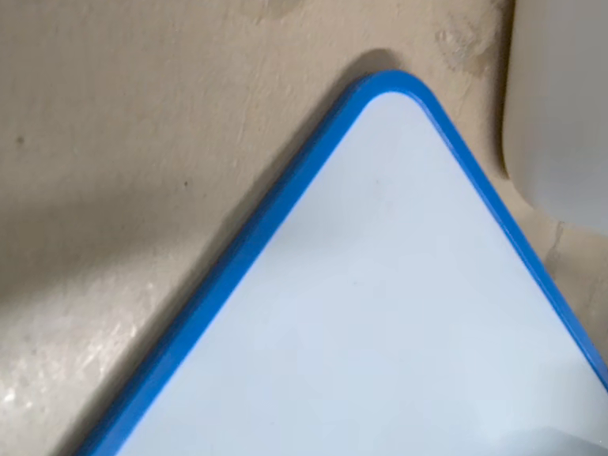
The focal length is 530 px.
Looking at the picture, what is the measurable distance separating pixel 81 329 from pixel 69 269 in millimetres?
10

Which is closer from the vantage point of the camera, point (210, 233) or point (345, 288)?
point (210, 233)

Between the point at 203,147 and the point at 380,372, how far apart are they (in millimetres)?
94

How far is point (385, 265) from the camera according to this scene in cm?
15.2

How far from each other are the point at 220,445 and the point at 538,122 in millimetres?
134

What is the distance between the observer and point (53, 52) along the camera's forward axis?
75 mm

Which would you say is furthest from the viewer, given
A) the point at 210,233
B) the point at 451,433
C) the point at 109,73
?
the point at 451,433

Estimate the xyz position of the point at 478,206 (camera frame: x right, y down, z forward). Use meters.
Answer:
(0.056, -0.007, 0.182)

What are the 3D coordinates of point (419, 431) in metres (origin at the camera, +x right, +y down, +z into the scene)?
(0.037, 0.063, 0.186)

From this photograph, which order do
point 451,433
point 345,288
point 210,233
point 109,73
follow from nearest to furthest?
1. point 109,73
2. point 210,233
3. point 345,288
4. point 451,433

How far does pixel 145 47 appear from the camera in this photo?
0.280 feet

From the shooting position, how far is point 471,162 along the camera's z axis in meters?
0.171

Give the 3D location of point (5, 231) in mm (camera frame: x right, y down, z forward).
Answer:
(-45, 0, 75)

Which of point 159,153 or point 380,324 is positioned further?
point 380,324

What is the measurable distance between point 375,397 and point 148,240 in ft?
0.316

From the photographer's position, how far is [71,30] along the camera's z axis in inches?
2.99

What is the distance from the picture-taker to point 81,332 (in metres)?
0.087

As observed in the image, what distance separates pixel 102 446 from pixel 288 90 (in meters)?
0.074

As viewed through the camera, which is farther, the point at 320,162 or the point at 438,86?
the point at 438,86

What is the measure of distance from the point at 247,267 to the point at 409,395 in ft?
0.294

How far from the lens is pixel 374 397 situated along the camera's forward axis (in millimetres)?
163

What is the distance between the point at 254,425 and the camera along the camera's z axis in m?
0.127

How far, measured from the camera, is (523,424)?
0.232m
